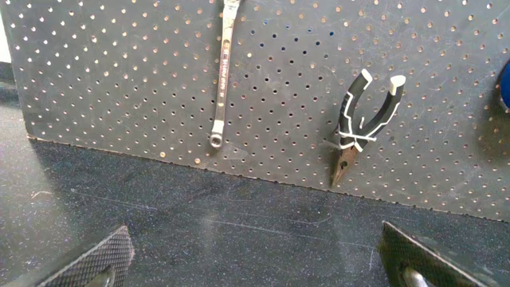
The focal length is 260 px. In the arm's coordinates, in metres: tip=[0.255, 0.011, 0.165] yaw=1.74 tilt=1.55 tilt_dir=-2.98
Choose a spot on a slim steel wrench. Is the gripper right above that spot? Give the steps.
Slim steel wrench: pixel (221, 72)
Going straight down, the gripper lands: below the image
Offset right in the image ≈ -0.049 m
Offset up in the image ≈ 0.252 m
Image right, in the arm's axes = (cos(yaw), sin(yaw)) = (cos(1.74), sin(1.74)) = (-0.168, 0.986)
Image up, in the arm's axes = (-sin(yaw), cos(yaw)) = (-0.986, -0.168)
Move = offset right × image right + offset up × image up = -0.049 × (-0.168, 0.986) + 0.252 × (-0.986, -0.168) = (-0.240, -0.091) m
Target = tip + move = (0.255, 0.011) + (-0.240, -0.091) = (0.015, -0.080) m
Length of the move = √((-0.240)² + (-0.091)²) = 0.257 m
Lined up (within 0.02 m)? 0.257 ≥ 0.02, so no
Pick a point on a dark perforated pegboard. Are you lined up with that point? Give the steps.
Dark perforated pegboard: pixel (119, 80)
Going straight down, the gripper lands: below the image
Offset right in the image ≈ -0.181 m
Offset up in the image ≈ 0.257 m
Image right, in the arm's axes = (cos(yaw), sin(yaw)) = (cos(1.74), sin(1.74)) = (-0.168, 0.986)
Image up, in the arm's axes = (-sin(yaw), cos(yaw)) = (-0.986, -0.168)
Move = offset right × image right + offset up × image up = -0.181 × (-0.168, 0.986) + 0.257 × (-0.986, -0.168) = (-0.223, -0.222) m
Target = tip + move = (0.255, 0.011) + (-0.223, -0.222) = (0.032, -0.211) m
Length of the move = √((-0.223)² + (-0.222)²) = 0.315 m
Lined up (within 0.02 m)? 0.315 ≥ 0.02, so no
